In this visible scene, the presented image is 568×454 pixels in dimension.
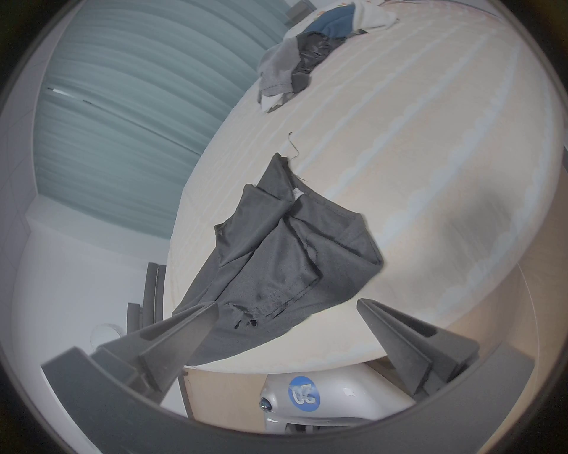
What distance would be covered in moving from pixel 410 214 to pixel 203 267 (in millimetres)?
402

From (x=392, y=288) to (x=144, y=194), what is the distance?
2.374 metres

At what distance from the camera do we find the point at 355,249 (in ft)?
0.407

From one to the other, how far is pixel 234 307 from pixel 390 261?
0.675 feet

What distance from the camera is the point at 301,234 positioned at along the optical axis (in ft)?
0.556

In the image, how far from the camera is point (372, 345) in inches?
3.92

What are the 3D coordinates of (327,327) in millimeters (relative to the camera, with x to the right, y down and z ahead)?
(42, 96, 128)

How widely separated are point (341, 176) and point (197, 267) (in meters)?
0.433

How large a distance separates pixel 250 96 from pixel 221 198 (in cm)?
73.1

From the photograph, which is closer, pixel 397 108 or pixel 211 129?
pixel 397 108

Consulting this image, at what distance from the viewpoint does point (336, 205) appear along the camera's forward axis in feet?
0.519

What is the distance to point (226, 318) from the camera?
0.224 m

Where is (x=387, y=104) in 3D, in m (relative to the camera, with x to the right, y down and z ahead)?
(0.134, -0.158, 0.140)

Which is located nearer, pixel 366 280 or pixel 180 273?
pixel 366 280

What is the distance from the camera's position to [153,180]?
143.7cm

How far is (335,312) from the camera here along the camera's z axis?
0.127 meters

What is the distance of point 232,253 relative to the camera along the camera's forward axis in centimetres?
25.1

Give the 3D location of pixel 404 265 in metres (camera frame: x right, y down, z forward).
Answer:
(0.096, 0.030, 0.100)

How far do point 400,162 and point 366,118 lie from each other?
8.8cm

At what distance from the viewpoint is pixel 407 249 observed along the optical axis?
101 mm

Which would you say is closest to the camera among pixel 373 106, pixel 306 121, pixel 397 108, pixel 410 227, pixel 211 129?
pixel 410 227

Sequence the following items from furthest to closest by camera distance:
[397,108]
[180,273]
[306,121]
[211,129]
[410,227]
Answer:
[211,129]
[180,273]
[306,121]
[397,108]
[410,227]

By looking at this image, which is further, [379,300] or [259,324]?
[259,324]
